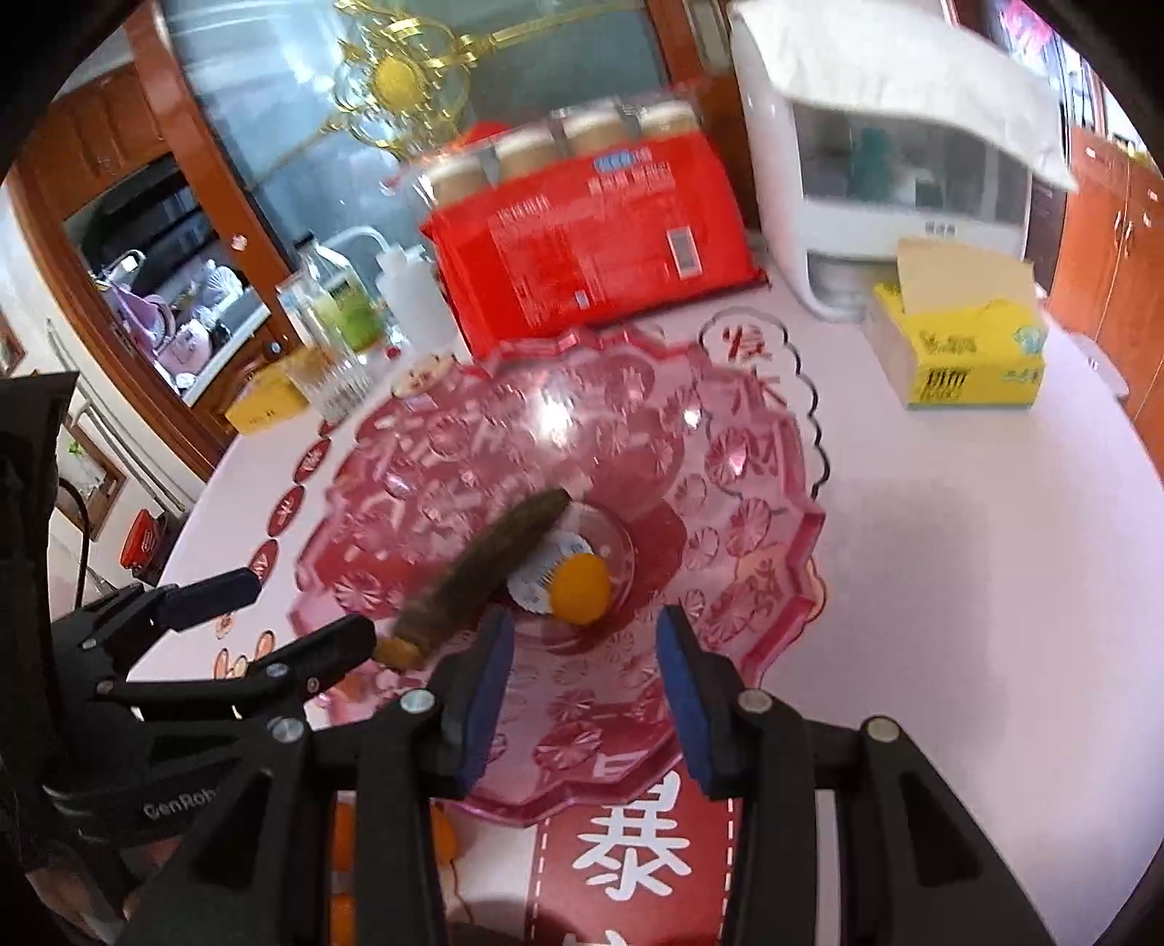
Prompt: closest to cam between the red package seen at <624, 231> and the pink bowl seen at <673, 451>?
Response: pink bowl

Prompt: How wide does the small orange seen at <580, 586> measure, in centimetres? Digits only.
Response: 3.1

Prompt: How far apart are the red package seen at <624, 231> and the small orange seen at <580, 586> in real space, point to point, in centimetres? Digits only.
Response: 29.4

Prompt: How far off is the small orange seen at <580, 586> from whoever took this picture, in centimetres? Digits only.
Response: 21.2

